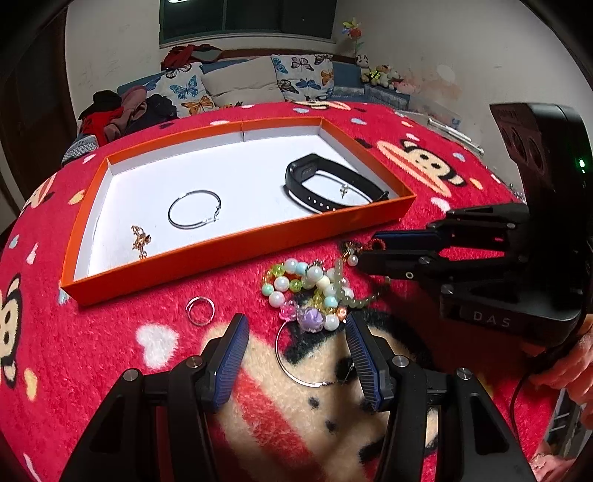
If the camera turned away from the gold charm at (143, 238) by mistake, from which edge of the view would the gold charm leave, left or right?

left

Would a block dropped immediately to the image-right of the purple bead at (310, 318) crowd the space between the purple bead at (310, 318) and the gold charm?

no

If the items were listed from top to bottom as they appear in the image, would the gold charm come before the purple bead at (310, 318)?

yes

